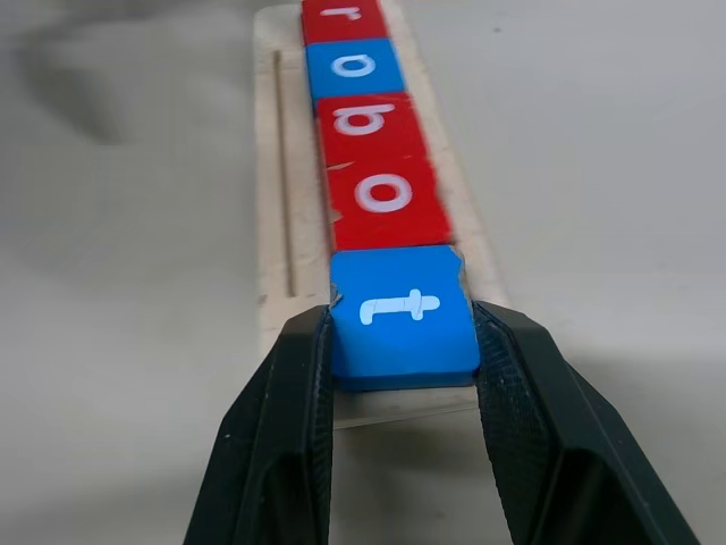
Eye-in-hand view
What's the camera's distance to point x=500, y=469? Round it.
~8 centimetres.
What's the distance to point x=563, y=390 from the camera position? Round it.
~6 centimetres.
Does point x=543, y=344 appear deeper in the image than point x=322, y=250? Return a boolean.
False
